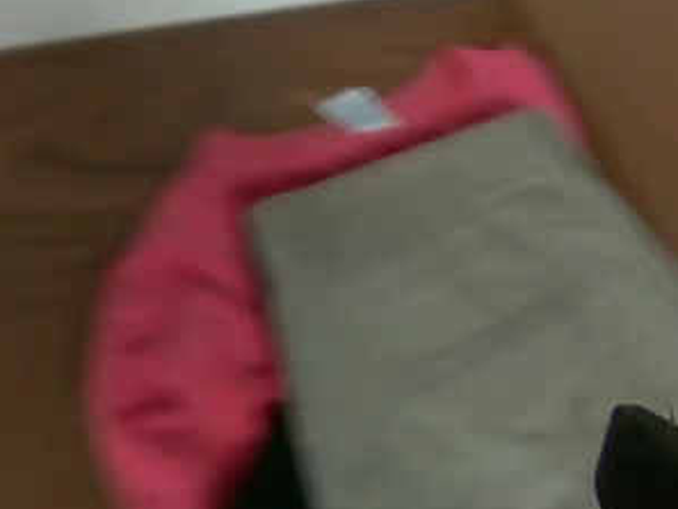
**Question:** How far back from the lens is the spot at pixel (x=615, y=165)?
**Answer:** 0.556 m

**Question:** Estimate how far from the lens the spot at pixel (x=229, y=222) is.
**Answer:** 0.410 m

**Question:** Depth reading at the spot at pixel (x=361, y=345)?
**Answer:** 0.389 m

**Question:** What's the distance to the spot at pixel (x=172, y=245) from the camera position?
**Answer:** 0.392 m

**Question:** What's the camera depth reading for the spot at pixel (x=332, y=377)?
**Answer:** 0.376 m

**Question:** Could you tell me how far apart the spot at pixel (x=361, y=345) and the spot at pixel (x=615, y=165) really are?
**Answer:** 0.272 m

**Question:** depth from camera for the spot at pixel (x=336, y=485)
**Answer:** 0.358 m

